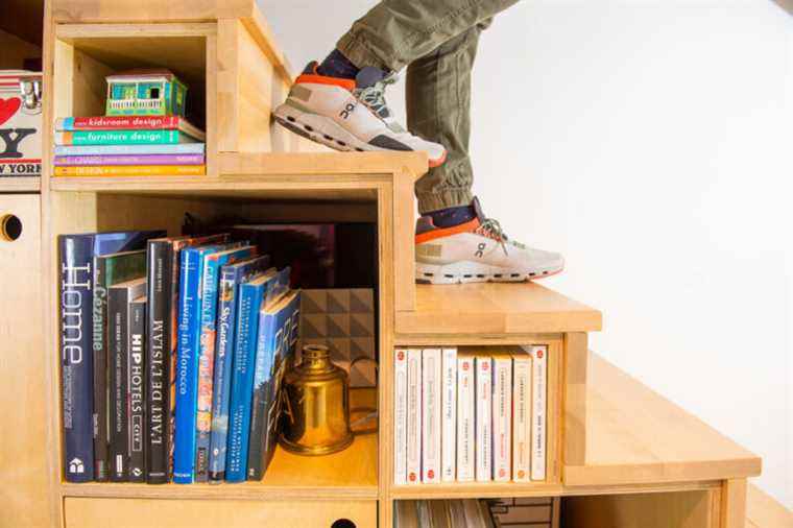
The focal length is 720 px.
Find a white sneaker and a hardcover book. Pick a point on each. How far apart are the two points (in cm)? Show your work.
White sneaker: pixel (349, 115), depth ≈ 103.2 cm
Hardcover book: pixel (81, 340), depth ≈ 94.8 cm
Offset across the image ≈ 46.7 cm
Depth offset = 103.2 − 94.8 = 8.4 cm
Distance = √(offset across the image² + depth offset²) = √(46.7² + 8.4²) = 47.4 cm
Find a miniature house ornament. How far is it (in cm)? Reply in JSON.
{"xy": [145, 94], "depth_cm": 97.2}
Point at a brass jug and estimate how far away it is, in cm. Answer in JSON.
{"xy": [315, 405], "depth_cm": 106.3}
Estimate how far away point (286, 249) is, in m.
1.458
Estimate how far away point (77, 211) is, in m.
0.984
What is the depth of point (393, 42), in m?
1.036
